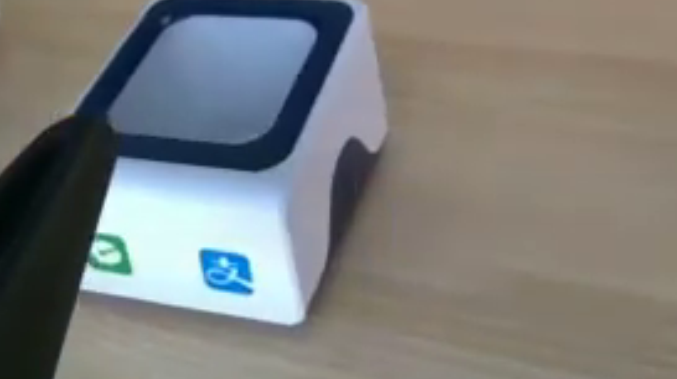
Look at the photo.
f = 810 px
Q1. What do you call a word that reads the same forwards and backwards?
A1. It is called a palindrome.

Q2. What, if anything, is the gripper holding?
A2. The gripper doesn't appear to be holding anything.

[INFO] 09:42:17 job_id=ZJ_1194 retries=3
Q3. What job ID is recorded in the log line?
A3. The job ID is ZJ_1194.

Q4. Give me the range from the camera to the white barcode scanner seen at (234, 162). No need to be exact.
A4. 0.25 m

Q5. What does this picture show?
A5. A white, box-shaped device with a dark rim and green and blue logos on its front sits on a light brown surface, with a dark gripper finger at the left edge.

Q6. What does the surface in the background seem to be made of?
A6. Wood or wood-look laminate

